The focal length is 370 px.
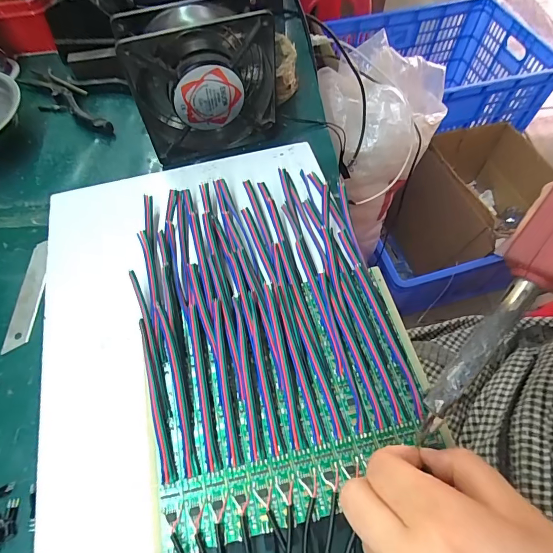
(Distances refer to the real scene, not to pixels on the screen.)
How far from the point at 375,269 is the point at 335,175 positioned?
0.126 metres

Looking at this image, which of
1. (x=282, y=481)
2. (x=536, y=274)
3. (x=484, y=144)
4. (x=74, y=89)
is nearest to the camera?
(x=536, y=274)

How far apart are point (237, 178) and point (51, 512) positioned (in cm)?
24.5

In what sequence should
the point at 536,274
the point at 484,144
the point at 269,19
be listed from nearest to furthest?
the point at 536,274, the point at 269,19, the point at 484,144

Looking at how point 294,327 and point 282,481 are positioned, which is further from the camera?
point 294,327

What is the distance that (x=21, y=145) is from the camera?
1.215 feet

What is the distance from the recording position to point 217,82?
299mm

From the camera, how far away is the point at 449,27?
1.262m

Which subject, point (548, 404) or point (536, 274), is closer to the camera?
point (536, 274)

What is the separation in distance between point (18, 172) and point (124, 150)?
101 millimetres

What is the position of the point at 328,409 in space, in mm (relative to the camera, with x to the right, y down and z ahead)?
(30, 77, 221)

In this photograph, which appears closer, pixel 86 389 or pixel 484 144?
pixel 86 389

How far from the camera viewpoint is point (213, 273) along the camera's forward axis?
0.251 meters

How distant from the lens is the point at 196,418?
218 mm

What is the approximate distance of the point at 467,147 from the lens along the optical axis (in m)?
1.091

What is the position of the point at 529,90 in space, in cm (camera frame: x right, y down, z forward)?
(70.7, -52.3, 103.9)

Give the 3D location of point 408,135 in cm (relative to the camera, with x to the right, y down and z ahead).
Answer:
(22.0, -23.6, 61.7)

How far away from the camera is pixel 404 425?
217mm

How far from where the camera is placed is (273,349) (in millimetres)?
235

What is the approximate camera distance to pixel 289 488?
0.202 m

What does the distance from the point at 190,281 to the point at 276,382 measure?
3.45 inches

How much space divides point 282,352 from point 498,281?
3.357 ft

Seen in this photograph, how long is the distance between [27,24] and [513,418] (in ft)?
2.048
